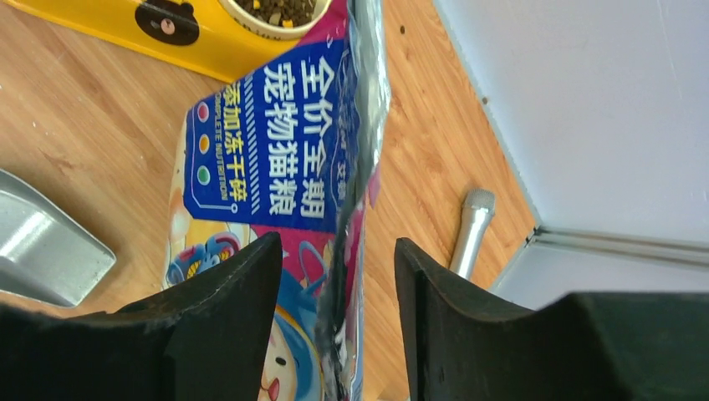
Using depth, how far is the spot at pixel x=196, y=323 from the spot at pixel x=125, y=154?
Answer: ~33.3 cm
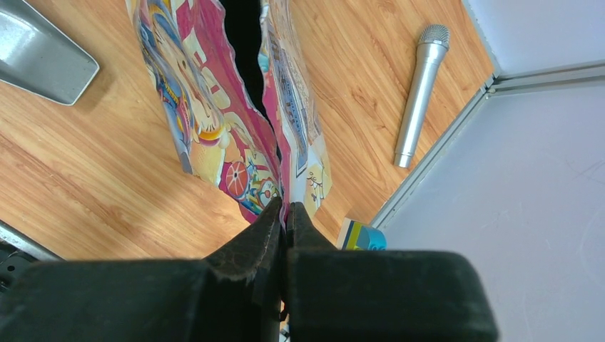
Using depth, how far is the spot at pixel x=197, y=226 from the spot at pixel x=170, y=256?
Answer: ~5.0 cm
